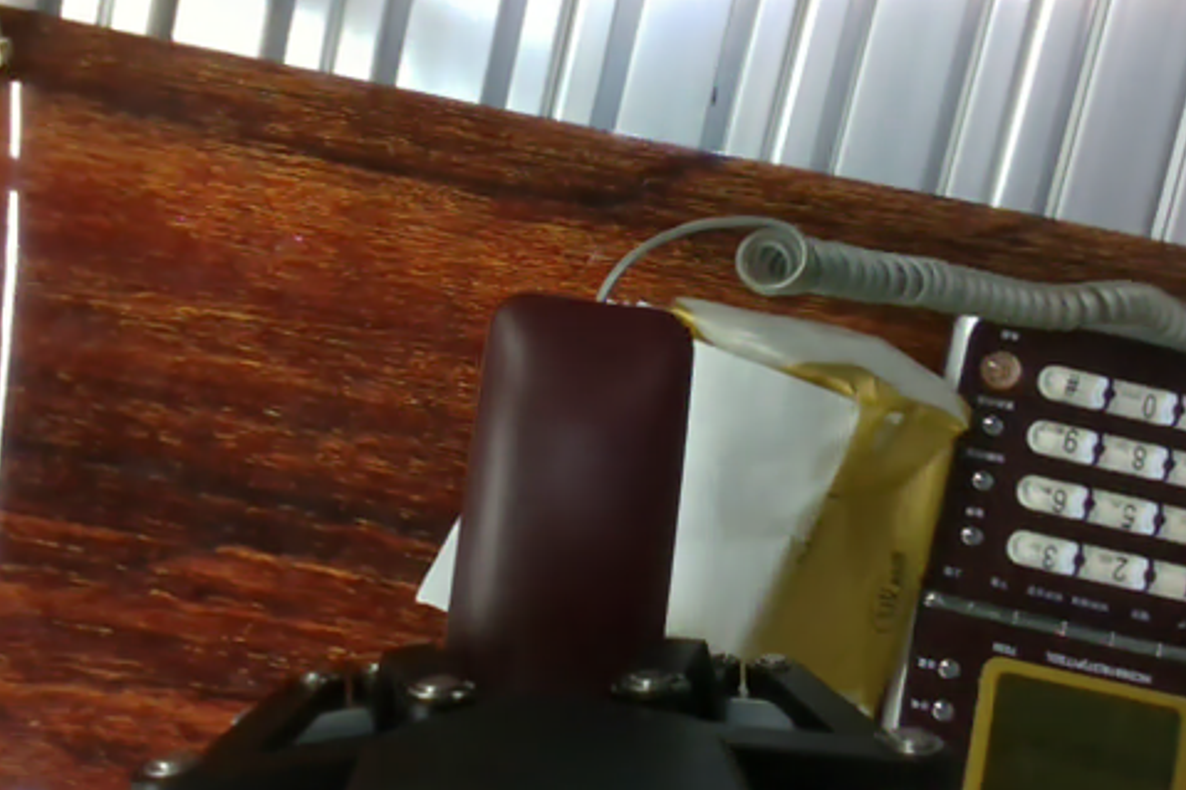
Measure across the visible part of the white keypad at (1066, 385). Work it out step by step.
True size ≈ 2.2 cm
Endpoints: (1041, 379), (1106, 395)
Size in pixels = sqrt((1106 - 1041)^2 + (395 - 379)^2) = 67 px
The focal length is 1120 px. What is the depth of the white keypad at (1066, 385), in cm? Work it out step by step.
Distance = focal length * true size / size in pixels = 1120 * 2.2 / 67 = 36.8 cm
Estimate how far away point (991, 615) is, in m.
0.362
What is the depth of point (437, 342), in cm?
40.2
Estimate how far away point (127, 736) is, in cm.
41.6
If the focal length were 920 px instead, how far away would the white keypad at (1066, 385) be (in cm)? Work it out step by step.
Distance = focal length * true size / size in pixels = 920 * 2.2 / 67 = 30.2 cm
